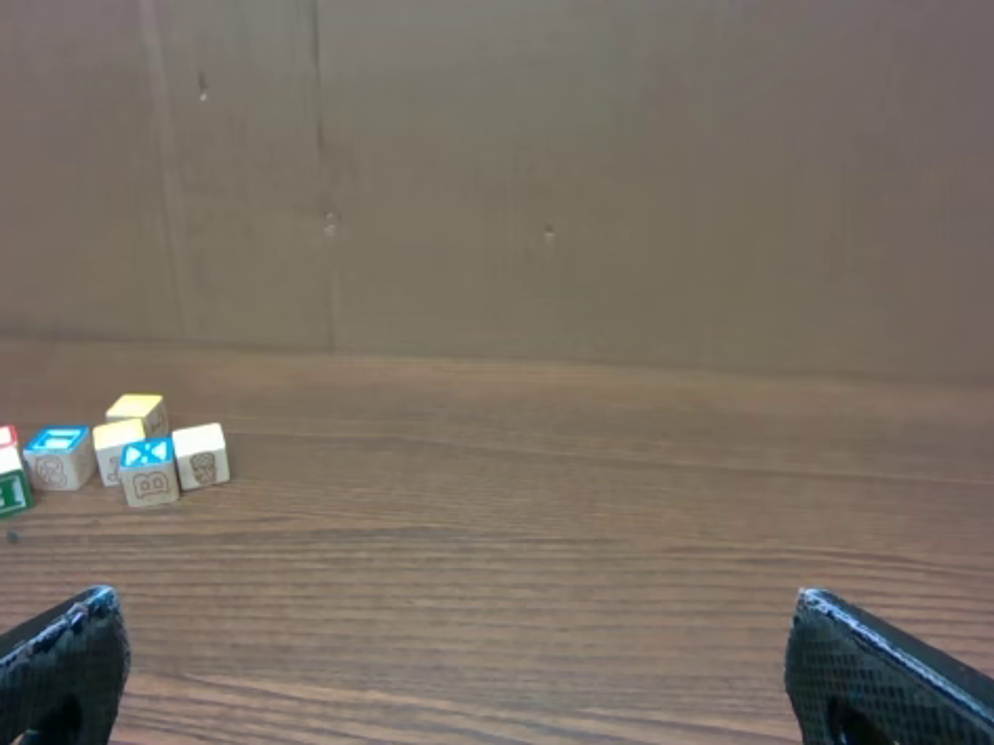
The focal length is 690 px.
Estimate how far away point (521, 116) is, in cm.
54.9
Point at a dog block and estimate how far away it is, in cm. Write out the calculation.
Location: (199, 440)
Opposite edges: (195, 428), (207, 484)
Apparent size = √((207 − 195)² + (484 − 428)²) = 57 px
True size ≈ 3.7 cm
Depth = focal length × true size / apparent size = 690 × 3.7 / 57 = 44.8 cm
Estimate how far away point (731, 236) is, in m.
0.569
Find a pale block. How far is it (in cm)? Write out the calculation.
Location: (60, 453)
Opposite edges: (60, 426), (60, 489)
Apparent size = 489 − 426 = 63 px
True size ≈ 4.1 cm
Depth = focal length × true size / apparent size = 690 × 4.1 / 63 = 44.9 cm
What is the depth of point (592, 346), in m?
0.621
